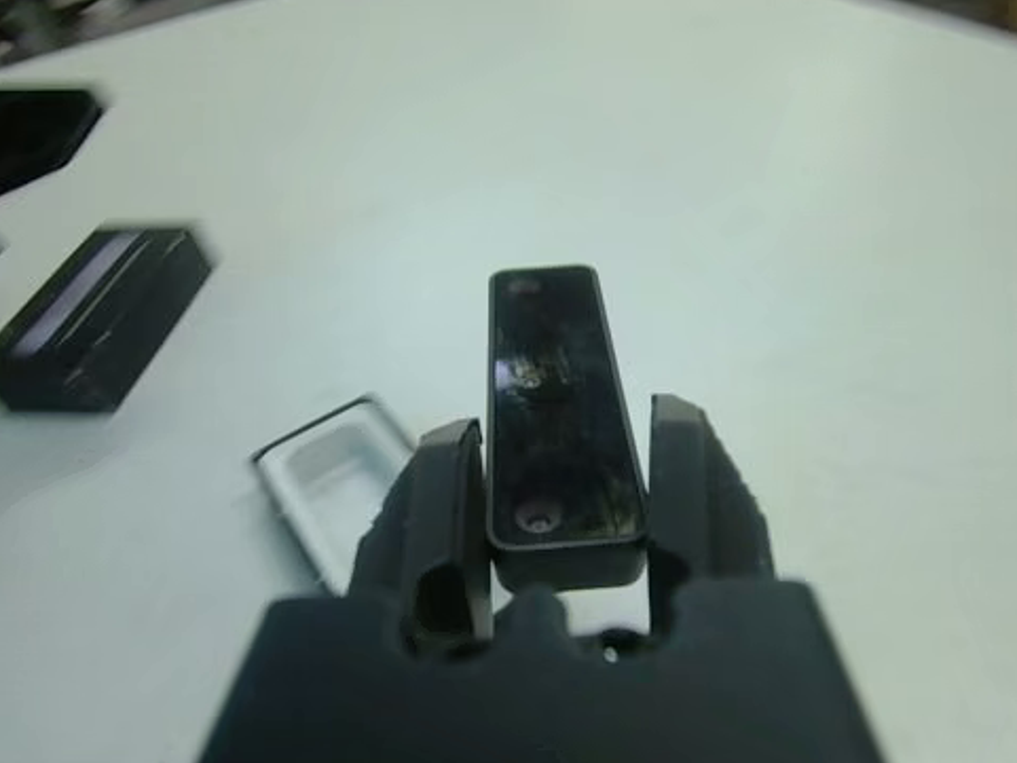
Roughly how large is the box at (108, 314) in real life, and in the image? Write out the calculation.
Real size ~ 11.1 cm
Edges: (21, 410), (188, 228)
Size in the image = sqrt((188 - 21)**2 + (410 - 228)**2) = 247 px
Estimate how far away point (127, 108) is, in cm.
47.9
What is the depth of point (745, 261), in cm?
31.0
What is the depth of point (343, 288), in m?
0.31
